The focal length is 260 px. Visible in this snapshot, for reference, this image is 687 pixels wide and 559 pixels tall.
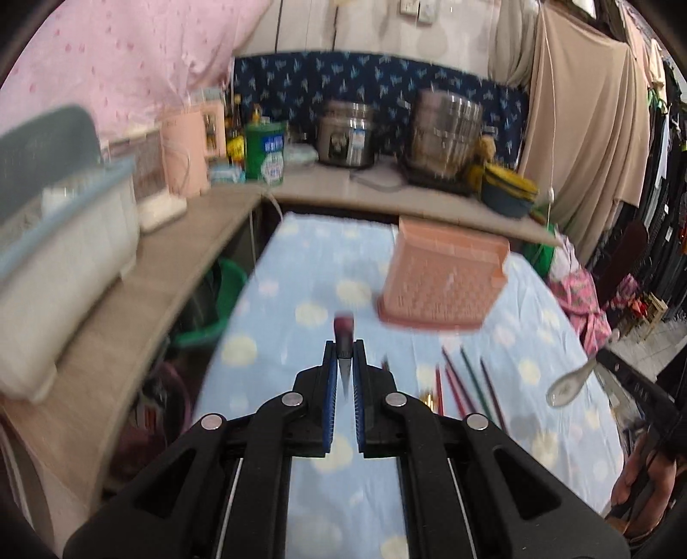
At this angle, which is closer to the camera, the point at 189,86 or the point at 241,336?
the point at 241,336

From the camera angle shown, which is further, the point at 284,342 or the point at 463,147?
the point at 463,147

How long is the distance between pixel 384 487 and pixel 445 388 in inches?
6.15

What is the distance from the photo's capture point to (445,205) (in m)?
0.791

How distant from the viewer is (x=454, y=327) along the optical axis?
392mm

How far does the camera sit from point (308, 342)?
34.7 centimetres

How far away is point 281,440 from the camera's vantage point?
0.182 ft

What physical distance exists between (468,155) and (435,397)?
0.877 meters

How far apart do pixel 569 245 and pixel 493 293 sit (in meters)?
1.072

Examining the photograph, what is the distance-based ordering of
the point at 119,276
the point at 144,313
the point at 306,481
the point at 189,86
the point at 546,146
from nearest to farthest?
1. the point at 306,481
2. the point at 144,313
3. the point at 119,276
4. the point at 189,86
5. the point at 546,146

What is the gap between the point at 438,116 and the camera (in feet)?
2.400

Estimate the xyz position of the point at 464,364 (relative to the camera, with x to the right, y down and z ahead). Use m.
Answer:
(0.176, 0.125, 0.345)

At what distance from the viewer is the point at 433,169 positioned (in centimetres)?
86.1

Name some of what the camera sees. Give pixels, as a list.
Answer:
- dark red lacquered chopstick [344, 333]

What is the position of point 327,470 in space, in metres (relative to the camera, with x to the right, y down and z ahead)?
(-0.017, 0.197, 0.220)

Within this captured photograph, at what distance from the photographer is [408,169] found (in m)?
0.914

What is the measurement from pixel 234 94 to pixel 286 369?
4.268 ft

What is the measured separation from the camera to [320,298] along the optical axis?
0.412 metres
